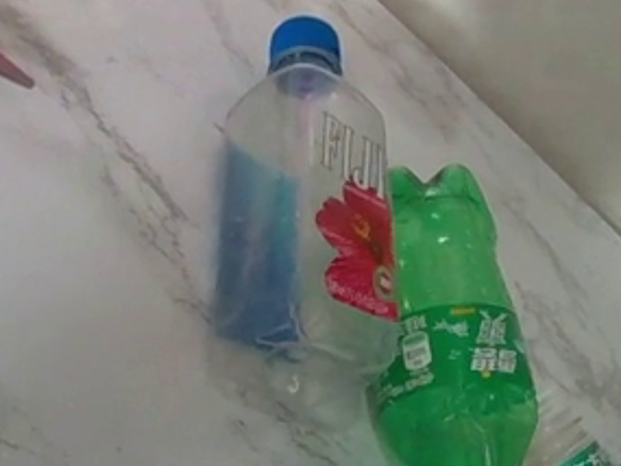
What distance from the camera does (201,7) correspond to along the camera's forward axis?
1.262 ft

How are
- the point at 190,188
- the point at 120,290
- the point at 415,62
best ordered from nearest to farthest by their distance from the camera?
the point at 120,290 < the point at 190,188 < the point at 415,62

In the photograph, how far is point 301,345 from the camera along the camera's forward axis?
275mm

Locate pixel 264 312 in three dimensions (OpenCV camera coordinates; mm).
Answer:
(-14, 25, 272)

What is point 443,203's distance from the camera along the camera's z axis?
34.6 centimetres

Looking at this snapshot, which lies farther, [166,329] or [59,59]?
[59,59]

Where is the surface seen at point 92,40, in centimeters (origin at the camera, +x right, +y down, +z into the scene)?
(-8.2, -7.3, 33.0)

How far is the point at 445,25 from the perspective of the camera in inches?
20.49

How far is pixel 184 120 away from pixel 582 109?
303 mm

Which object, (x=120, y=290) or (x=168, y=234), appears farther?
(x=168, y=234)

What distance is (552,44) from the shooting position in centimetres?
51.4

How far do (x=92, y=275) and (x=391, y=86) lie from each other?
24.0 centimetres

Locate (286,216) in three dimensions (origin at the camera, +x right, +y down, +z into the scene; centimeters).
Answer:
(-0.8, -0.5, 28.6)

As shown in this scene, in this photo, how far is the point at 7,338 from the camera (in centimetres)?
25.1

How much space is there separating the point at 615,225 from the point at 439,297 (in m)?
0.337

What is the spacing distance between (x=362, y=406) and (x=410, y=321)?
0.044 m

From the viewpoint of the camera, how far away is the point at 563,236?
0.532 m

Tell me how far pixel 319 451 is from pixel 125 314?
88 mm

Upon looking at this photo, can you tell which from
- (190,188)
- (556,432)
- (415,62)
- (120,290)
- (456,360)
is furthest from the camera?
(415,62)

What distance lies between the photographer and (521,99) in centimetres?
54.6

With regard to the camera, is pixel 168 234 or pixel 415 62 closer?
pixel 168 234

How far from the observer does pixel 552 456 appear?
350 millimetres

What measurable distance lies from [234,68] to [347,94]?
7.4 cm
